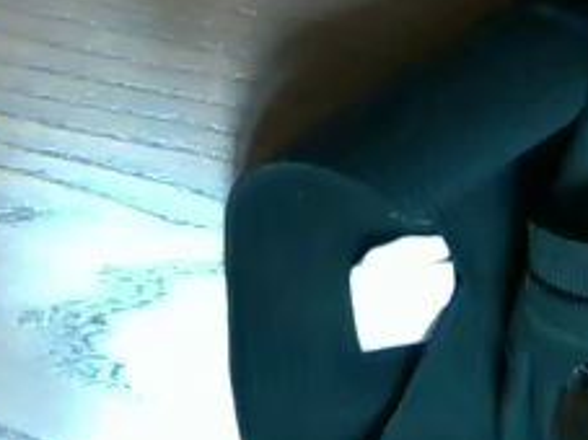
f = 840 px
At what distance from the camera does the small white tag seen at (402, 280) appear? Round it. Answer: 23 centimetres
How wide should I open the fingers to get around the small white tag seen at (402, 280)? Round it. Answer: 3 centimetres
